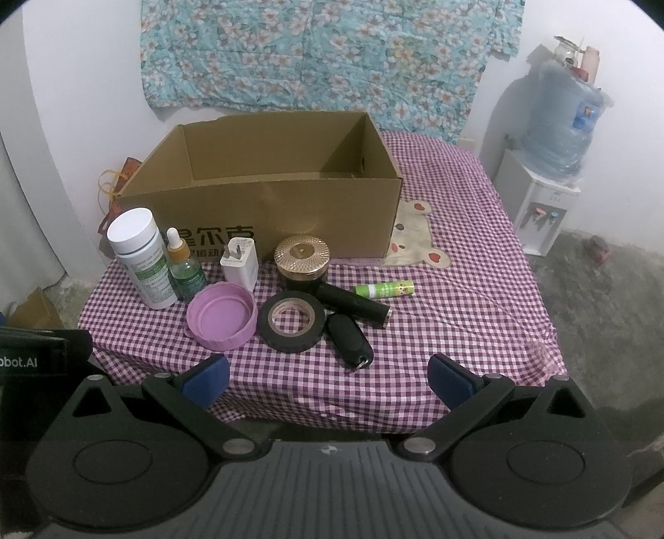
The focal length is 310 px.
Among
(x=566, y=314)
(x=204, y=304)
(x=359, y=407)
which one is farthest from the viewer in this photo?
(x=566, y=314)

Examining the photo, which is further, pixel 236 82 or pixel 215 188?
pixel 236 82

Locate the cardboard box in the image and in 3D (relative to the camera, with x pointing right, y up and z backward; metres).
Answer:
(291, 207), at (-0.036, 0.065, -0.276)

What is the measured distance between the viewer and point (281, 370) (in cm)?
25.3

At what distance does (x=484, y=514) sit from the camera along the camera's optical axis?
0.108 ft

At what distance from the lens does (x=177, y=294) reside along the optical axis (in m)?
0.29

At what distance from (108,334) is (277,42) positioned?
939 millimetres

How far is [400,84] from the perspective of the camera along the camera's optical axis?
2.751ft

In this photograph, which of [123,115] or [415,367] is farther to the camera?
[123,115]

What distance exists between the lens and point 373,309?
10.86 inches

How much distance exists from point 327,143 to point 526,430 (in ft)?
1.46

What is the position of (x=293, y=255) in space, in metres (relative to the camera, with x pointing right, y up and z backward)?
(-0.035, 0.022, -0.291)

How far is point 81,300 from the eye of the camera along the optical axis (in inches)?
30.96

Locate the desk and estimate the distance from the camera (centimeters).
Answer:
(456,265), 34.2 centimeters

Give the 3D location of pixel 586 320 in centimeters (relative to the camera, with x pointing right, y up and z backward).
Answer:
(97.5, -16.2, -85.8)

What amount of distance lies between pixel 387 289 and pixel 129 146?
3.284 ft

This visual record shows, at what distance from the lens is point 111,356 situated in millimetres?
264

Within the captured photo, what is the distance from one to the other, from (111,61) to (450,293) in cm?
108.2

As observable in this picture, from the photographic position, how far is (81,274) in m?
0.83
